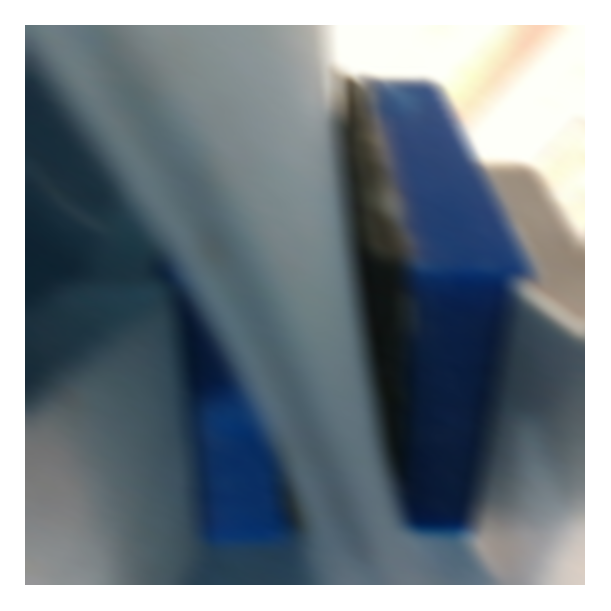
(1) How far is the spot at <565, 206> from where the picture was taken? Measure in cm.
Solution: Roughly 54 cm from the viewpoint.
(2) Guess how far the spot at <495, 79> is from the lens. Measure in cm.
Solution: About 48 cm from the camera.
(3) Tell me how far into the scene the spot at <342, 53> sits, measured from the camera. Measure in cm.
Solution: It's roughly 44 cm from the lens.
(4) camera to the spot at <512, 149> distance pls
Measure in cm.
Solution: Somewhere near 51 cm.
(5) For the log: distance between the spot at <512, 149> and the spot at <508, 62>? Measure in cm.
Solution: It's about 6 cm.
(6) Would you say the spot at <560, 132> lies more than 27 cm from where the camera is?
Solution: Yep.
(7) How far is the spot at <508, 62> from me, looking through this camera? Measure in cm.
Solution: About 48 cm.
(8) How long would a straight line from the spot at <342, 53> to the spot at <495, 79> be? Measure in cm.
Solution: ~15 cm
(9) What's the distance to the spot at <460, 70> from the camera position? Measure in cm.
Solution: Close to 47 cm.
